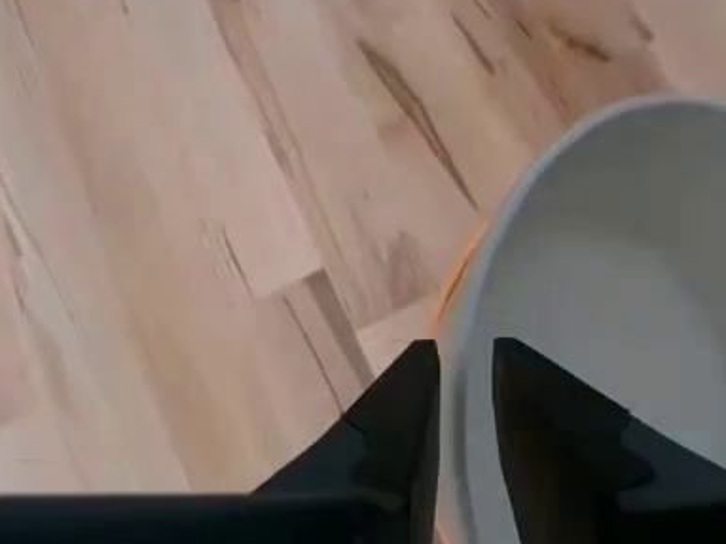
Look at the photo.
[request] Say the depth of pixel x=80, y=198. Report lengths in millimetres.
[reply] ~294 mm.
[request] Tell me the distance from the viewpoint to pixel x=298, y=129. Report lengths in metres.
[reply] ~0.283 m.
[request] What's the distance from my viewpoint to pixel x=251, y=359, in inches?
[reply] ~10.4 in.
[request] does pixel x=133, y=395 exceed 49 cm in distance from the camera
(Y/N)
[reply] N.
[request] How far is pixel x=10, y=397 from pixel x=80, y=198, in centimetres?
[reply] ~9.3 cm.
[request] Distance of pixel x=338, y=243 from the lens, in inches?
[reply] ~10.6 in.
